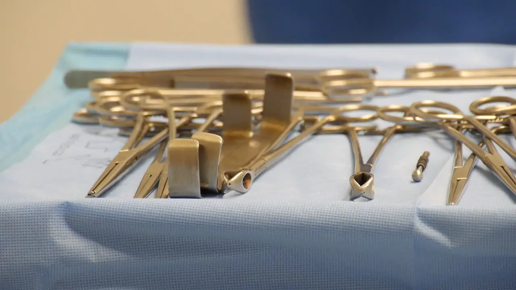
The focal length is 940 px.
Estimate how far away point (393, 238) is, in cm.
47.2
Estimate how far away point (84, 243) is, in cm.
49.4
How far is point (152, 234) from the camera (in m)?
0.489
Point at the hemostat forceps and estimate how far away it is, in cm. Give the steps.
Location: (280, 152)
Endpoints: (227, 185), (374, 126)
Span in pixels = √((374 - 227)² + (185 - 126)²) = 158 px
Real span ≈ 9.2 cm
Distance from the camera = focal length × real span / span in pixels = 940 × 9.2 / 158 = 54.7 cm
